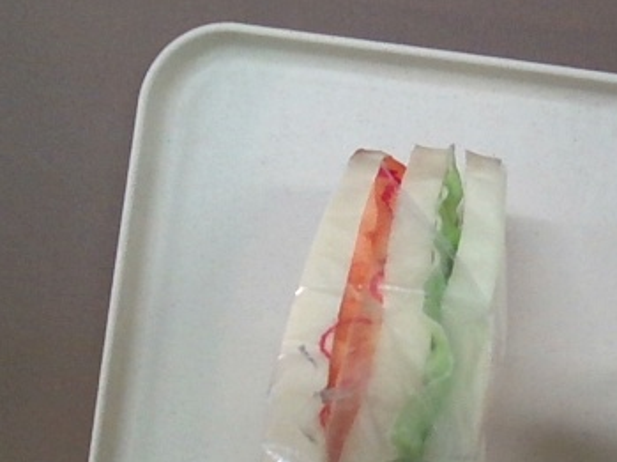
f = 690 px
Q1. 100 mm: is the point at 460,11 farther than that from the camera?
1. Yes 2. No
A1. 1

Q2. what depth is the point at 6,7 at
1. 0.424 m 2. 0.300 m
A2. 2

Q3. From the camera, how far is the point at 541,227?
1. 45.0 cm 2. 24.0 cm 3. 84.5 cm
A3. 2

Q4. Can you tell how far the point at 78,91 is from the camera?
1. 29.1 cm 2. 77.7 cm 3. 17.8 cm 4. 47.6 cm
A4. 1

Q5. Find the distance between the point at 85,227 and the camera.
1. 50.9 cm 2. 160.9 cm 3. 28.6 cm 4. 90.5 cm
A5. 3

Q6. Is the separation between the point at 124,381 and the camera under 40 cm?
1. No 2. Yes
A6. 2

